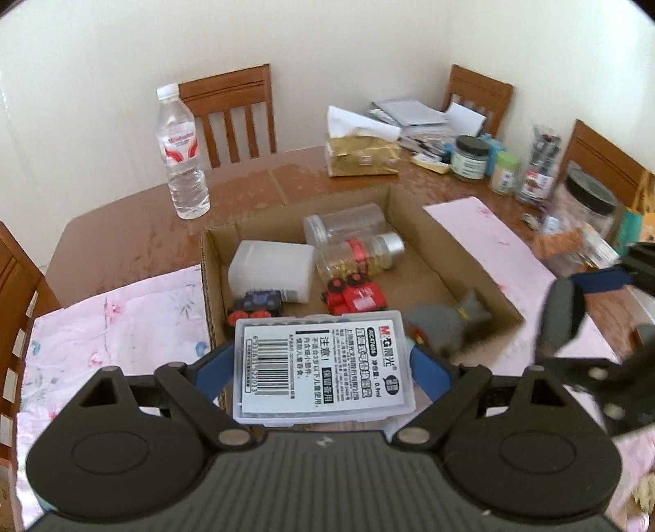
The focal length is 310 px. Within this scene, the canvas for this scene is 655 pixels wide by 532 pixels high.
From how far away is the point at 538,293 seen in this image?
1.103 ft

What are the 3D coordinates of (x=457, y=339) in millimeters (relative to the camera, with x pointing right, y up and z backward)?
(117, -56, -246)

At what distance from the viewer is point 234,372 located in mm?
133

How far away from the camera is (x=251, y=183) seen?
0.533 metres

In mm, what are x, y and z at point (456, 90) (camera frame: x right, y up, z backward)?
(648, 907, -1193)

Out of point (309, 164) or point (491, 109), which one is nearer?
point (309, 164)

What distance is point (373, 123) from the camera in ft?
1.509

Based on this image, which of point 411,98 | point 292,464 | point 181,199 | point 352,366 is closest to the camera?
point 292,464

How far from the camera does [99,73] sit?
700 mm

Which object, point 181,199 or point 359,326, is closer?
point 359,326

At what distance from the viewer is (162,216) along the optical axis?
1.561 ft

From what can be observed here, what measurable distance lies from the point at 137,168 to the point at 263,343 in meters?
1.253

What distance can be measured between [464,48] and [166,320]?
161.5cm

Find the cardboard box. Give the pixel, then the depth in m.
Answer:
(471,262), 0.277 m

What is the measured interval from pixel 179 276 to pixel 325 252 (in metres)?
0.198

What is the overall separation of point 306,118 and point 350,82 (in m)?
0.264

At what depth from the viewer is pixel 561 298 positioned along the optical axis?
0.166m

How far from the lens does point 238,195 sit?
508 millimetres
